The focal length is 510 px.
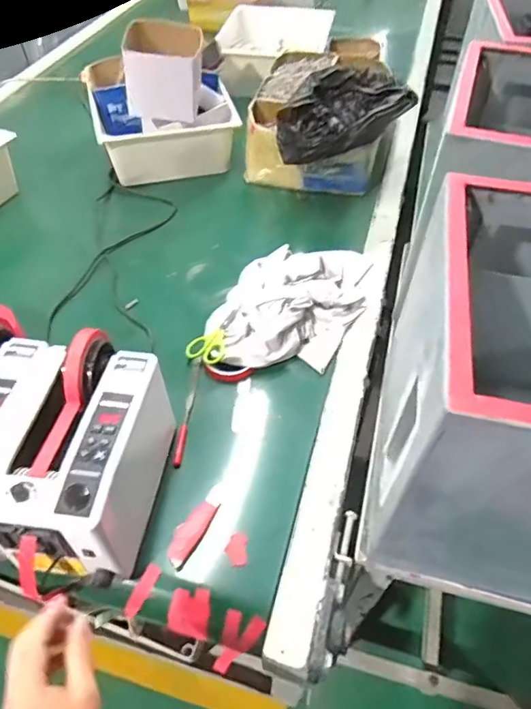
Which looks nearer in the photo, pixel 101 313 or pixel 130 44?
pixel 101 313

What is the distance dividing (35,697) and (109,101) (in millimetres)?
1098

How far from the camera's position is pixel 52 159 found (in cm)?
163.1

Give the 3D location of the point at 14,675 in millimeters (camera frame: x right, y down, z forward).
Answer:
(-181, 231, 366)

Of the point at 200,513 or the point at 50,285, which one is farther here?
the point at 50,285

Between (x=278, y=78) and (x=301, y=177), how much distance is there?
10.71 inches

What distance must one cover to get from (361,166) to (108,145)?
50.4 cm

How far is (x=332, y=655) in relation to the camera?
521mm

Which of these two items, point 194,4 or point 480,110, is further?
point 194,4

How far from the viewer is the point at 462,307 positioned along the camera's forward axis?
1.312ft

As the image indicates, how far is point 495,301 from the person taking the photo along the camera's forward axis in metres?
0.62

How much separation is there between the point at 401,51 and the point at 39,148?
1.47 meters

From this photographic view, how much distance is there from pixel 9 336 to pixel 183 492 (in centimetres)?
28.9

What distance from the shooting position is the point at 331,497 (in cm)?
61.7

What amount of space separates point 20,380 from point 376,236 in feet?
2.17

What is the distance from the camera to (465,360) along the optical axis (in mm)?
366

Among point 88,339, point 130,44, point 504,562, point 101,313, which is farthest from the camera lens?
point 130,44

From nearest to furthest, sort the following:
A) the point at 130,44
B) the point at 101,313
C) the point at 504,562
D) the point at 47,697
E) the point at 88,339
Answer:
1. the point at 47,697
2. the point at 504,562
3. the point at 88,339
4. the point at 101,313
5. the point at 130,44

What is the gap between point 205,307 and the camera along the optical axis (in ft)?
2.70

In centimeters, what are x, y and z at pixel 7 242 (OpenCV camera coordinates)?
(-50.8, -22.1, 100.2)

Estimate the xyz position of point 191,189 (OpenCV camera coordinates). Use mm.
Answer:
(-158, -354, 1089)

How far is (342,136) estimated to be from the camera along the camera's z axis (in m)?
0.93

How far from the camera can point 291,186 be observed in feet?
3.55
